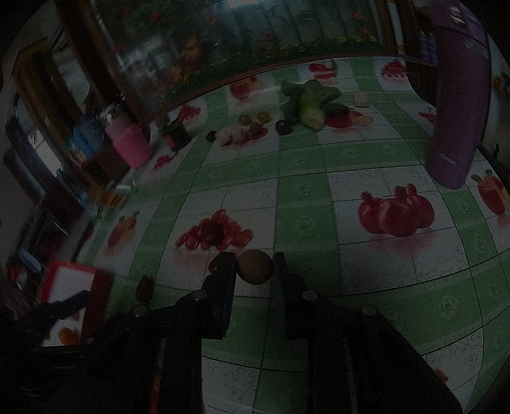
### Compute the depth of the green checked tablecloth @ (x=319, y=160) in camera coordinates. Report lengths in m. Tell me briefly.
About 0.234 m.

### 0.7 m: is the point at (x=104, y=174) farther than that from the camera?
yes

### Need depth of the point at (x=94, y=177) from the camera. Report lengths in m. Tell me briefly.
Estimated at 1.557 m.

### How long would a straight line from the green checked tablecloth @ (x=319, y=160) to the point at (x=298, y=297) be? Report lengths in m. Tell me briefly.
Roughly 0.198 m.

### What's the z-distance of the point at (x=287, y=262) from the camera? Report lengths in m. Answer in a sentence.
That's 0.162 m.

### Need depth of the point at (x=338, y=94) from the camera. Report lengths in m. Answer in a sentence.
That's 0.283 m.

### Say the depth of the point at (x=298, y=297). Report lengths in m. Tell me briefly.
Somewhere near 0.076 m.

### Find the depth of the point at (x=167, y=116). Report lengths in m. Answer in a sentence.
The depth is 0.365 m.

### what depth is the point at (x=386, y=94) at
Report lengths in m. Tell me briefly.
Somewhere near 0.301 m.

